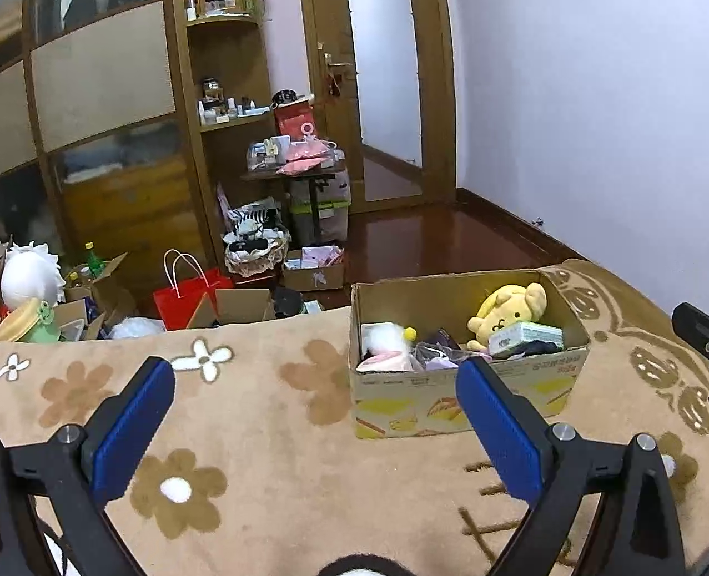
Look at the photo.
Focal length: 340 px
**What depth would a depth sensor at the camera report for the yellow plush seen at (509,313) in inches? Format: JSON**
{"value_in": 14.4}

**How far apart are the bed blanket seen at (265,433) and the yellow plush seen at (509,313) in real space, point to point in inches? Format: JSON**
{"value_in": 12.0}

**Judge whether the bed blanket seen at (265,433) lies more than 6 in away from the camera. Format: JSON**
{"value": true}

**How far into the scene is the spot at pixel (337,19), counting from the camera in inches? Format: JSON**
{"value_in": 57.7}

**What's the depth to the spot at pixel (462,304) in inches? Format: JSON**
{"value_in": 16.2}

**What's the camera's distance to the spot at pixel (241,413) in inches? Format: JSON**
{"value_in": 14.5}

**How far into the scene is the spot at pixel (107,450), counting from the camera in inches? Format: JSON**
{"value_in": 2.2}

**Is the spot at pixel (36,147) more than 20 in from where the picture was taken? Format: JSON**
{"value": true}

